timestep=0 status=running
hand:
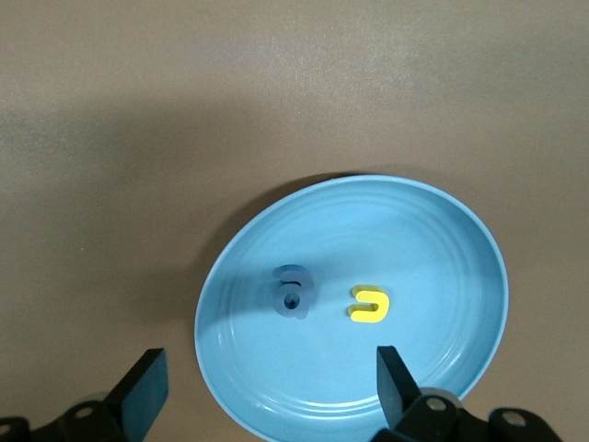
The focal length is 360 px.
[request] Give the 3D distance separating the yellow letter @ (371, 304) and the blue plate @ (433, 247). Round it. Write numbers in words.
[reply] Five centimetres
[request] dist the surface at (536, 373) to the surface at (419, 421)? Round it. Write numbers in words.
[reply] Twenty-five centimetres
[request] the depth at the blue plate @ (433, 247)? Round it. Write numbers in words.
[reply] Twenty-three centimetres
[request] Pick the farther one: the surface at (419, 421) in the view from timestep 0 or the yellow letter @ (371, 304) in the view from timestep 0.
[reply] The yellow letter @ (371, 304) in the view from timestep 0
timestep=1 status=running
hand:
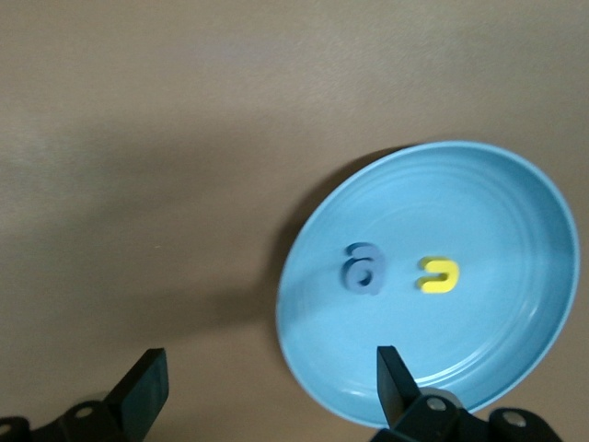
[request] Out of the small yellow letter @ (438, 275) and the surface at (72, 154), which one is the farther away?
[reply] The small yellow letter @ (438, 275)
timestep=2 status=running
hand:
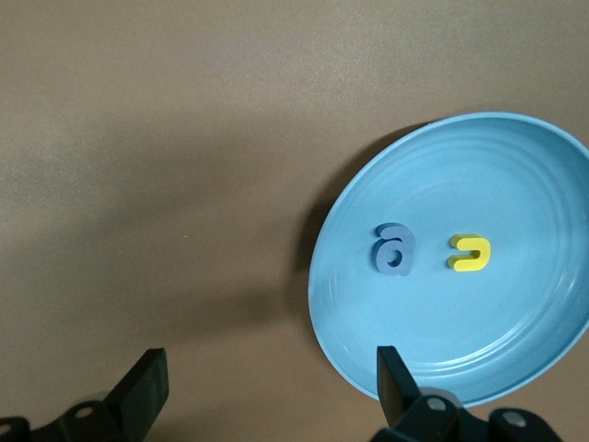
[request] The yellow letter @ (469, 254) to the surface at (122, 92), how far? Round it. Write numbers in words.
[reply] Twenty-three centimetres
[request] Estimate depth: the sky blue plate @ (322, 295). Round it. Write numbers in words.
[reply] Twenty-two centimetres
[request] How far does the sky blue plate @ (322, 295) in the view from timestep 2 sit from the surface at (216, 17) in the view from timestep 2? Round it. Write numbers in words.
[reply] Seventeen centimetres
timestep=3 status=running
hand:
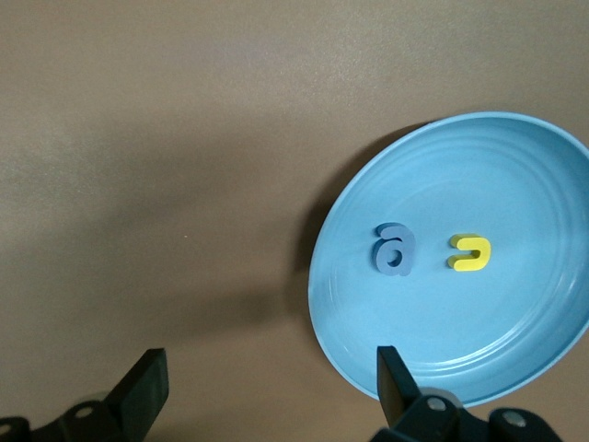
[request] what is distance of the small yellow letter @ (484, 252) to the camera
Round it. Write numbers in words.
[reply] Twenty-three centimetres
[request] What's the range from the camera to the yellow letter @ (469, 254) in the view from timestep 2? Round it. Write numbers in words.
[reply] Twenty-three centimetres
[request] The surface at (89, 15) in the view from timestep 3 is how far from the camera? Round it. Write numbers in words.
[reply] Eighteen centimetres
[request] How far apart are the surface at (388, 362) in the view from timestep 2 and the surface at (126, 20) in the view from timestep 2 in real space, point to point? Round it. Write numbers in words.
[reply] Twenty-one centimetres
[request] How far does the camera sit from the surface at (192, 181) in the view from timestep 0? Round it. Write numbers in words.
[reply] Twenty centimetres
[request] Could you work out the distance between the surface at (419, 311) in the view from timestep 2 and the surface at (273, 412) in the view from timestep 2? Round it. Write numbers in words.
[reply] Thirteen centimetres
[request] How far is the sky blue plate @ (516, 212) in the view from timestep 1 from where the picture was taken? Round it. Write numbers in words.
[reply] Twenty-three centimetres
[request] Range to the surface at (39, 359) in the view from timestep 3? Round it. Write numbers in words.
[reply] Twenty-three centimetres
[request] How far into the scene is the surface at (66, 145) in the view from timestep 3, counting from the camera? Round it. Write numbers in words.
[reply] Twenty centimetres
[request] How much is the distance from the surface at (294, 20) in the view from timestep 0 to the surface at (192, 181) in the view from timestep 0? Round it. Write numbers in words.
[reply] Ten centimetres
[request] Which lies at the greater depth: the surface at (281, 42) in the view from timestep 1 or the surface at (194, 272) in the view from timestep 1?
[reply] The surface at (194, 272) in the view from timestep 1
